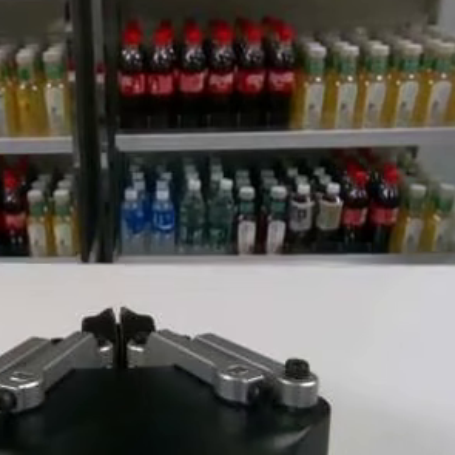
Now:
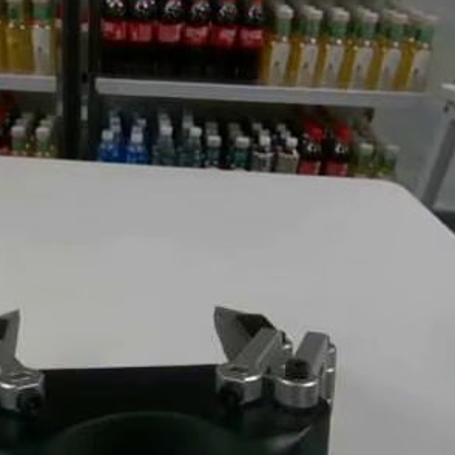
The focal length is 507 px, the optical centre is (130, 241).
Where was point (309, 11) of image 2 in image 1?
[343, 47]
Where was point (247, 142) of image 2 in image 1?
[284, 192]
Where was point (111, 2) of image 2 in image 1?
[127, 54]
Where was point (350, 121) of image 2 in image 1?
[394, 158]
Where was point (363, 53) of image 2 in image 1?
[407, 87]
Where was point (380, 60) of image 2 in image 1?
[427, 94]
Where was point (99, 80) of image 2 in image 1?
[119, 137]
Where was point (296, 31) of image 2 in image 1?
[331, 70]
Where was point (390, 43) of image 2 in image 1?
[438, 75]
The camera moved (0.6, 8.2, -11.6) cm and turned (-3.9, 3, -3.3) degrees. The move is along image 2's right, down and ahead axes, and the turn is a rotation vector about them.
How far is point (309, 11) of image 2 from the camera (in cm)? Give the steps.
Same point in image 1: (343, 47)
Lens distortion: small
Corrected for the turn = (343, 47) rotated by (3.9, -3, 3.3) degrees = (330, 23)
Parallax in x = 330 - 309 = 21 px
Pixels from centre = 330 - 130 = 200 px
Depth = (focal length * move right - pixels from centre * move ahead) / parallax = (507 * 0.6 - 200 * (-11.6)) / 21 = (304.2 - (-2320)) / 21 = 2624.2 / 21 = 125.0 cm
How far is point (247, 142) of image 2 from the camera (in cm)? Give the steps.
Same point in image 1: (284, 192)
Lens distortion: small
Corrected for the turn = (284, 192) rotated by (3.9, -3, 3.3) degrees = (260, 166)
Parallax in y = 166 - 142 = 24 px
Pixels from centre = 166 - 241 = -75 px
Depth = (focal length * move down - pixels from centre * move ahead) / parallax = (507 * 8.2 - (-75) * (-11.6)) / 24 = (4157.4 - 870) / 24 = 3287.4 / 24 = 137.0 cm
